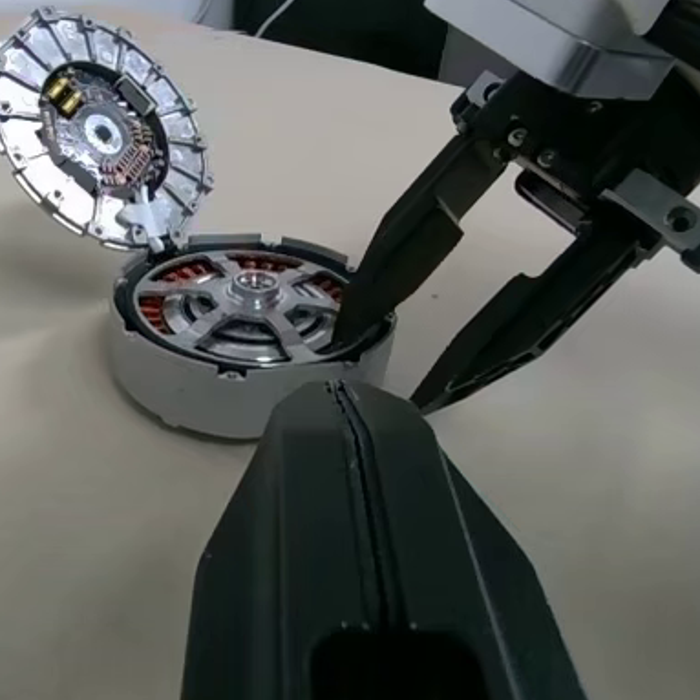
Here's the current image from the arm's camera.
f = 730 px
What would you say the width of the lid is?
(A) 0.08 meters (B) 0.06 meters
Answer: (A) 0.08 meters
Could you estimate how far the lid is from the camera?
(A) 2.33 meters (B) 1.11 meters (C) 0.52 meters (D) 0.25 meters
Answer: (D) 0.25 meters
